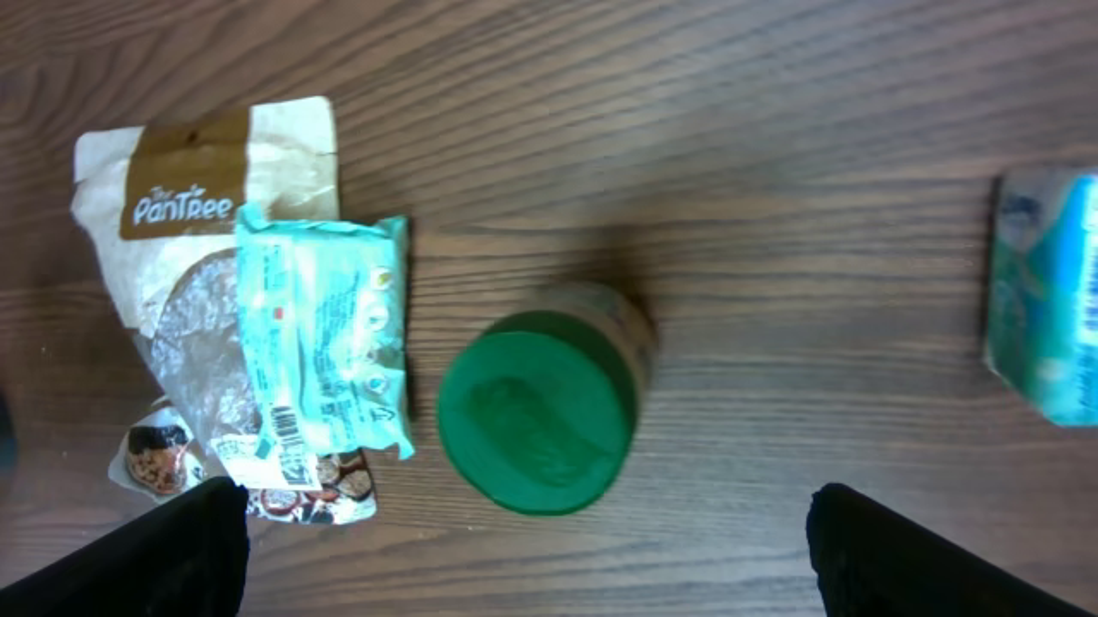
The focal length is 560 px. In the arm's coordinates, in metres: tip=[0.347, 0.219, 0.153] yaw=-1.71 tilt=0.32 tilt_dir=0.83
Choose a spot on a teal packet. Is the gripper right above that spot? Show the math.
Teal packet: at (318, 268)
Spot straight below the gripper: (624, 338)
Offset right in the picture ≈ -0.136 m
Offset up in the picture ≈ 0.014 m
Picture right, in the arm's axes = (cos(yaw), sin(yaw)) = (cos(-1.71), sin(-1.71)) = (-0.139, -0.990)
Picture up, in the arm's axes = (-sin(yaw), cos(yaw)) = (0.990, -0.139)
Move = offset right × picture right + offset up × picture up = -0.136 × (-0.139, -0.990) + 0.014 × (0.990, -0.139) = (0.033, 0.133) m
Goal = tip + move = (0.347, 0.219) + (0.033, 0.133) = (0.380, 0.352) m
Length of the move = √(0.033² + 0.133²) = 0.137 m
Lined up (within 0.02 m)? 0.137 ≥ 0.02, so no
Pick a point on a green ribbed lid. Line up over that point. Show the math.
Green ribbed lid: at (539, 395)
Spot straight below the gripper: (624, 338)
Offset right in the picture ≈ -0.023 m
Offset up in the picture ≈ -0.013 m
Picture right, in the arm's axes = (cos(yaw), sin(yaw)) = (cos(-1.71), sin(-1.71)) = (-0.139, -0.990)
Picture up, in the arm's axes = (-sin(yaw), cos(yaw)) = (0.990, -0.139)
Move = offset right × picture right + offset up × picture up = -0.023 × (-0.139, -0.990) + (-0.013) × (0.990, -0.139) = (-0.010, 0.025) m
Goal = tip + move = (0.347, 0.219) + (-0.010, 0.025) = (0.337, 0.244) m
Length of the move = √((-0.010)² + 0.025²) = 0.027 m
Lined up to begin with (within 0.02 m)? 0.027 ≥ 0.02, so no
